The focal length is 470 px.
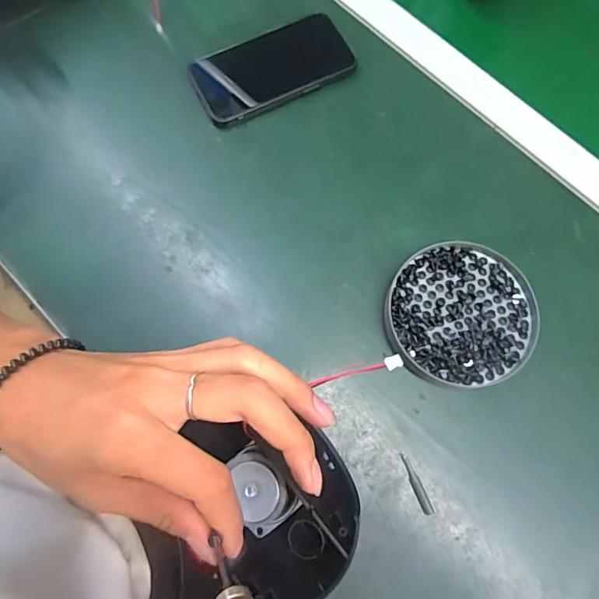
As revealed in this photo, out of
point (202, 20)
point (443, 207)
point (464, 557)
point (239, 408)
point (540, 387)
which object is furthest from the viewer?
point (202, 20)

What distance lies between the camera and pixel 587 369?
36.8 cm

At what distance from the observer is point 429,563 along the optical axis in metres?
0.326

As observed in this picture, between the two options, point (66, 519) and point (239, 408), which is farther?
point (66, 519)

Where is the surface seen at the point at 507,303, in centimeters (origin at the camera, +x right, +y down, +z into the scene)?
(16.4, 0.3, 37.0)

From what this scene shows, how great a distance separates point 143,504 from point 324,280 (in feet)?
0.733

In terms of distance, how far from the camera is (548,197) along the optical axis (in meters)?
0.406

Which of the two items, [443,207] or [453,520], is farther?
[443,207]

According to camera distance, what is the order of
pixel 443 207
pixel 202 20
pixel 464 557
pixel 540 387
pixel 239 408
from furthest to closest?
pixel 202 20 → pixel 443 207 → pixel 540 387 → pixel 464 557 → pixel 239 408

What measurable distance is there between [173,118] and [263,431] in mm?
331

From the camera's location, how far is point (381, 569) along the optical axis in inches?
12.72

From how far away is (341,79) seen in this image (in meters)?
0.431

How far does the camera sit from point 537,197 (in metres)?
0.405

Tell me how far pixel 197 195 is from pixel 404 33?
254mm

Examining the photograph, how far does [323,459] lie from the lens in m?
0.311

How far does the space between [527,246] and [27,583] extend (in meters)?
0.441

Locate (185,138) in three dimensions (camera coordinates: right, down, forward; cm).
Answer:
(-10.2, -14.5, 42.1)

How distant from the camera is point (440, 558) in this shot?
1.074 feet

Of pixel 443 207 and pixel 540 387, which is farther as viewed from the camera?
pixel 443 207

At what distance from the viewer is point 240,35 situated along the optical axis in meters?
0.444

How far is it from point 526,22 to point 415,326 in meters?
0.371

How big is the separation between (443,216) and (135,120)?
0.289 metres

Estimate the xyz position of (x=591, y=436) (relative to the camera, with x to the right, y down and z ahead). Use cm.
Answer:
(21.9, 10.3, 35.2)
